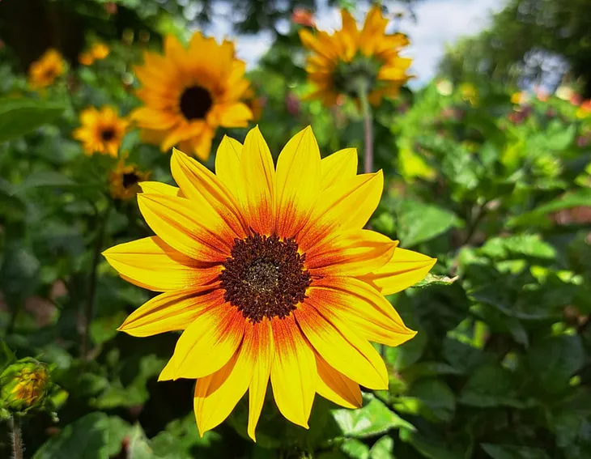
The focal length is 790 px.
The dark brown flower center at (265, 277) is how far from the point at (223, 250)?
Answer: I'd say 21 mm.
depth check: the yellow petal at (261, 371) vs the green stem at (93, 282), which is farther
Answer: The farther one is the green stem.
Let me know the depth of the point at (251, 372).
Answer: About 304 mm from the camera.
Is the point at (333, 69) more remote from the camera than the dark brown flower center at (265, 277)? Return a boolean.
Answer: true
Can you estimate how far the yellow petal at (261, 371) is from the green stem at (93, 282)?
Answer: Roughly 145 mm.
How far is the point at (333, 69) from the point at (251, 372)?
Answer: I get 289 mm.
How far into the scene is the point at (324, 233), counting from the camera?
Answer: About 312 mm from the camera.
